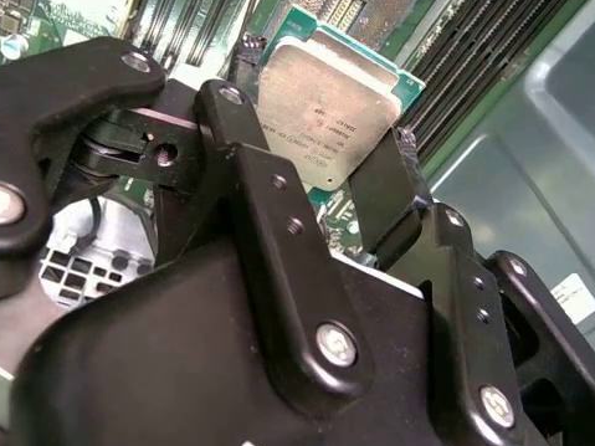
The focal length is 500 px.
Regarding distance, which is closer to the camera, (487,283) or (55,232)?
(487,283)

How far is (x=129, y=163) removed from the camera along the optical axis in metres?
0.104

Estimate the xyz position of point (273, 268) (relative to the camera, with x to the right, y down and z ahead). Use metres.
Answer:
(-0.004, 0.007, 0.073)

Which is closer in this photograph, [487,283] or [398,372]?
[398,372]

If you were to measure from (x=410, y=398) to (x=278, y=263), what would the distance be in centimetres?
3.0

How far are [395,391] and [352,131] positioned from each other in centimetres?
9.2

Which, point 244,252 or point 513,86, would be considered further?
point 513,86

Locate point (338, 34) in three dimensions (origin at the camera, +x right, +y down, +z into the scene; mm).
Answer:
(11, -52, 135)

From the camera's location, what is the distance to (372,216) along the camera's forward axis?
0.485 ft

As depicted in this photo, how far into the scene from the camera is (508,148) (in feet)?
0.744

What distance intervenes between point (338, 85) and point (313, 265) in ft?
0.255

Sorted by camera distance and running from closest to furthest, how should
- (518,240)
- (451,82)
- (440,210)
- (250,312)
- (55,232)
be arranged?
(250,312) → (440,210) → (518,240) → (451,82) → (55,232)

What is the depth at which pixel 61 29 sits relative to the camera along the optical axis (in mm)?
209

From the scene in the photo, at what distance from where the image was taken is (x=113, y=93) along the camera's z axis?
94mm

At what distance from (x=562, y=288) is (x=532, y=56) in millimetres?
113

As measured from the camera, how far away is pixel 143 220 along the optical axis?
0.842 feet

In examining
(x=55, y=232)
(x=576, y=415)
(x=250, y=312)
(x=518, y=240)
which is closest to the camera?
(x=250, y=312)

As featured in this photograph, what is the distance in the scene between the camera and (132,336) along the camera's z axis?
0.061 metres

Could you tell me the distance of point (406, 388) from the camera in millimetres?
79

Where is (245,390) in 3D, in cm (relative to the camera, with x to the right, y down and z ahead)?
(-0.7, 2.2, 6.4)

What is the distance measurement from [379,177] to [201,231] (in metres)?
0.071

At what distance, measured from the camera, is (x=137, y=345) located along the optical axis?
0.061 m

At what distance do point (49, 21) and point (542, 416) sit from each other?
228 mm
